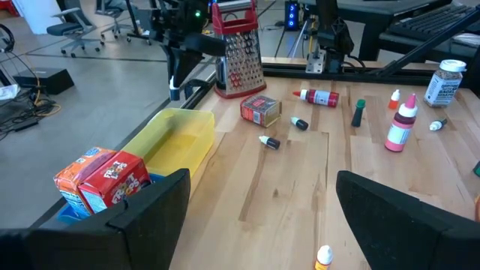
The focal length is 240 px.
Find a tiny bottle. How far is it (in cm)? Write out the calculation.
Location: (403, 118)
Opposite edges: (392, 151), (413, 94)
Apparent span = √((413 - 392)² + (151 - 94)²) = 61 px
Real span ≈ 10.1 cm
Depth = focal length · real span / apparent span = 240 · 10.1 / 61 = 39.7 cm
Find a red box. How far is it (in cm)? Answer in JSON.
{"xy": [117, 180], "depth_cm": 30.3}
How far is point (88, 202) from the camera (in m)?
0.31
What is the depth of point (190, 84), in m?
0.65
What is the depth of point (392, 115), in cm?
49.3
